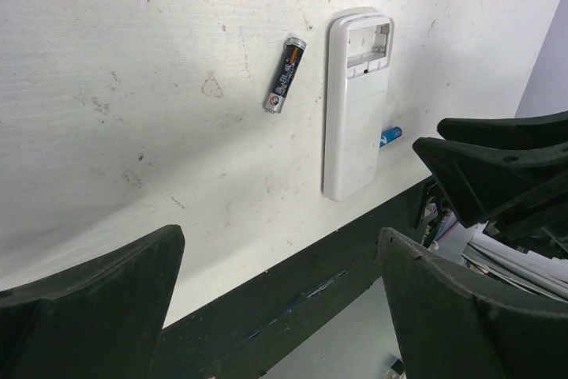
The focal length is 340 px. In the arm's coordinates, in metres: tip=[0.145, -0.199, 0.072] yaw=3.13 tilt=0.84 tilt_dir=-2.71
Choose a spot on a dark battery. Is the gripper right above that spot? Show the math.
Dark battery: pixel (284, 64)
Where the gripper would land: (199, 179)
Error right in the image: about 0.058 m
Error up in the image: about 0.054 m
Image right, in the arm's axes = (cos(yaw), sin(yaw)) = (cos(3.13), sin(3.13)) = (-1.000, 0.012)
Image up, in the arm's axes = (-sin(yaw), cos(yaw)) = (-0.012, -1.000)
Move = error right * image right + error up * image up = 0.058 * (-1.000, 0.012) + 0.054 * (-0.012, -1.000) = (-0.059, -0.053) m
New position = tip + move = (0.145, -0.199) + (-0.059, -0.053) = (0.086, -0.252) m
Length of the move = sqrt((-0.059)^2 + (-0.053)^2) = 0.079 m
Lined up (within 0.02 m)? 0.079 >= 0.02, so no
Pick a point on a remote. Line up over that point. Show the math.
Remote: pixel (356, 110)
Where the gripper would land: (199, 179)
Error right in the image: about 0.114 m
Error up in the image: about 0.017 m
Image right, in the arm's axes = (cos(yaw), sin(yaw)) = (cos(3.13), sin(3.13)) = (-1.000, 0.012)
Image up, in the arm's axes = (-sin(yaw), cos(yaw)) = (-0.012, -1.000)
Move = error right * image right + error up * image up = 0.114 * (-1.000, 0.012) + 0.017 * (-0.012, -1.000) = (-0.114, -0.016) m
New position = tip + move = (0.145, -0.199) + (-0.114, -0.016) = (0.031, -0.215) m
Length of the move = sqrt((-0.114)^2 + (-0.016)^2) = 0.115 m
Lined up already (within 0.02 m)? 0.115 >= 0.02, so no
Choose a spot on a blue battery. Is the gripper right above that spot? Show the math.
Blue battery: pixel (390, 136)
Where the gripper would land: (199, 179)
Error right in the image: about 0.188 m
Error up in the image: about -0.027 m (as if seen from straight overhead; perspective puts the point's pixel above the landing spot)
Image right, in the arm's axes = (cos(yaw), sin(yaw)) = (cos(3.13), sin(3.13)) = (-1.000, 0.012)
Image up, in the arm's axes = (-sin(yaw), cos(yaw)) = (-0.012, -1.000)
Move = error right * image right + error up * image up = 0.188 * (-1.000, 0.012) + (-0.027) * (-0.012, -1.000) = (-0.188, 0.029) m
New position = tip + move = (0.145, -0.199) + (-0.188, 0.029) = (-0.043, -0.170) m
Length of the move = sqrt((-0.188)^2 + 0.029^2) = 0.190 m
Lined up (within 0.02 m)? 0.190 >= 0.02, so no
